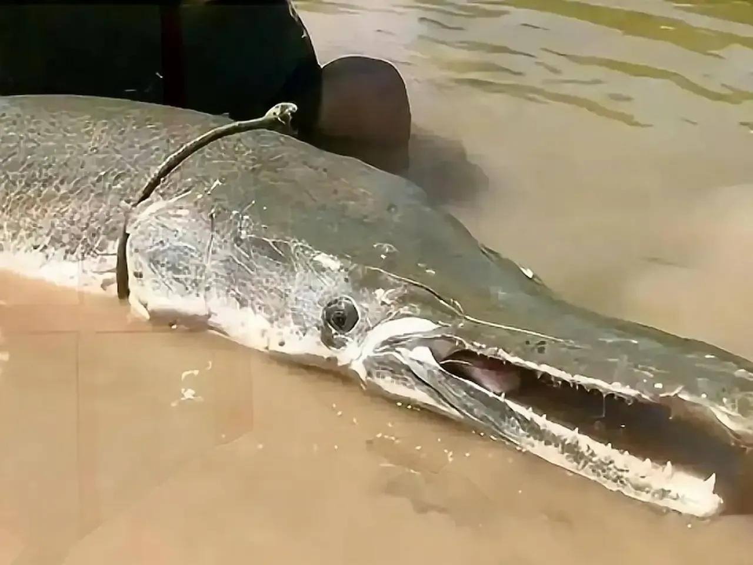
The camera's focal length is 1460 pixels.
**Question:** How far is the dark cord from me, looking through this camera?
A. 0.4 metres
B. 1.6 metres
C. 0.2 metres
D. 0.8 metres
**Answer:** B

